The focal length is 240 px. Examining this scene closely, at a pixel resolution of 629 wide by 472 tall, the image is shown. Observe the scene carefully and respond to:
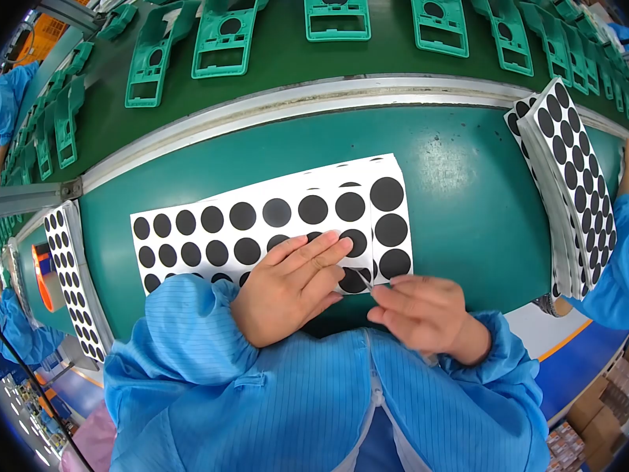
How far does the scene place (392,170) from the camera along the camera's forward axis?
23.3 centimetres

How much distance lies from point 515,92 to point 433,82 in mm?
156

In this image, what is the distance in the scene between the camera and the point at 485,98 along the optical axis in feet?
0.721

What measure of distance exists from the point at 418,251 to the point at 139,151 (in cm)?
38.8

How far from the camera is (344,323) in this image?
245 mm

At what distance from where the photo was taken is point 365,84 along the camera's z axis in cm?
23.2

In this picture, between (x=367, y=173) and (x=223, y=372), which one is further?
(x=367, y=173)

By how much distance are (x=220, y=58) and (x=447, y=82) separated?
0.297 meters

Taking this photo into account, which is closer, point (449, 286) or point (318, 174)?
point (449, 286)

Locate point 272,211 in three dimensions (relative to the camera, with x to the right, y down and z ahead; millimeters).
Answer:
(-43, -25, 246)

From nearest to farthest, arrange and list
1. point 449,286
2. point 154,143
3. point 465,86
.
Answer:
point 449,286 → point 465,86 → point 154,143

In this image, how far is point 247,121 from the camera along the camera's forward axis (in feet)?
0.803

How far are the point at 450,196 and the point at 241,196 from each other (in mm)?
234

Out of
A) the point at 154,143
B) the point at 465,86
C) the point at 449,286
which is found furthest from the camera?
the point at 154,143

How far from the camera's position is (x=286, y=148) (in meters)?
0.250

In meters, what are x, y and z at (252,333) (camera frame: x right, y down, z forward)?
(-0.058, 0.091, 0.206)

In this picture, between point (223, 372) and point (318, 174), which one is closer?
point (223, 372)

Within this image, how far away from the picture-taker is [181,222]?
25.3 cm

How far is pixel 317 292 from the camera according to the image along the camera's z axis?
20.5 cm

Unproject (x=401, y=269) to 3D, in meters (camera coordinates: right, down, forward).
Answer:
(0.093, 0.037, 0.248)

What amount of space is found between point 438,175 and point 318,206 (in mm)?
141

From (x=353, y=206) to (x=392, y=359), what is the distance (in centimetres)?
15.3

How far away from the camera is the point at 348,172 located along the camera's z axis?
0.240 m
